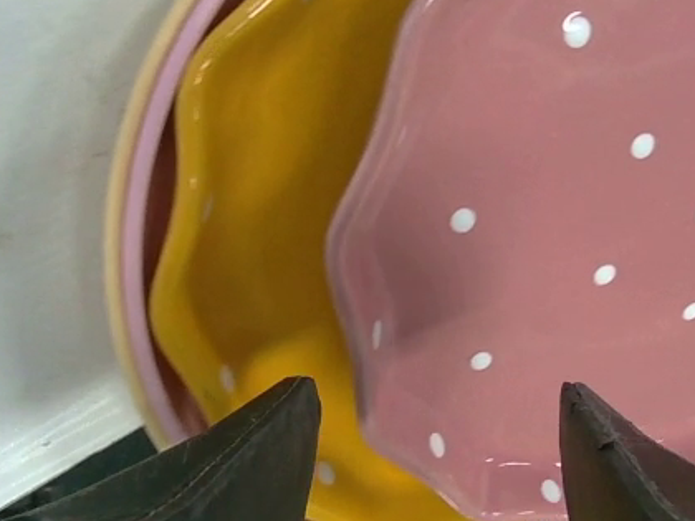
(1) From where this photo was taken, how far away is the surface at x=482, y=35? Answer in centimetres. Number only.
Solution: 13.8
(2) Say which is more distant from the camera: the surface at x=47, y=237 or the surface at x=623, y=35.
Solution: surface at x=47, y=237
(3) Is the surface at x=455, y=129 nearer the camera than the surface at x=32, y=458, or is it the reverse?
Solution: surface at x=455, y=129
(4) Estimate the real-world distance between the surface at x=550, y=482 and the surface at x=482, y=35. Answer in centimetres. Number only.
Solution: 13.2
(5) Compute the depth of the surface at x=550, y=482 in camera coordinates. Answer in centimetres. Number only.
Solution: 20.4
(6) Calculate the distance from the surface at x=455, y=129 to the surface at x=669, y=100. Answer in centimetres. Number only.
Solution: 5.3
